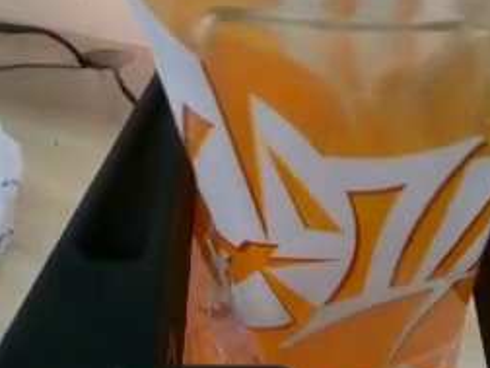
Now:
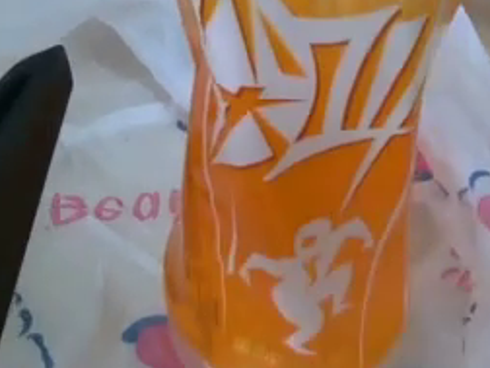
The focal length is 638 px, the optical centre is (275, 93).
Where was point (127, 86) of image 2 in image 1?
out of view
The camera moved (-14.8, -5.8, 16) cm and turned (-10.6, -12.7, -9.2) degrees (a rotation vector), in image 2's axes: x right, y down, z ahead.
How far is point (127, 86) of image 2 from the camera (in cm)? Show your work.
In image 1: out of view, so can't triangulate
Depth ~ 25.7 cm
